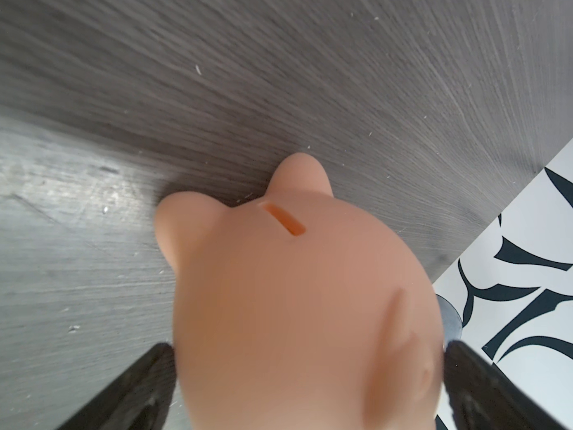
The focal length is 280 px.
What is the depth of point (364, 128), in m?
0.162
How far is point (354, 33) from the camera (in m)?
0.120
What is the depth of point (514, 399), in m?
0.068
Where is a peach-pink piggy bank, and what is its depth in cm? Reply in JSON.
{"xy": [308, 321], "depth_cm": 7.8}
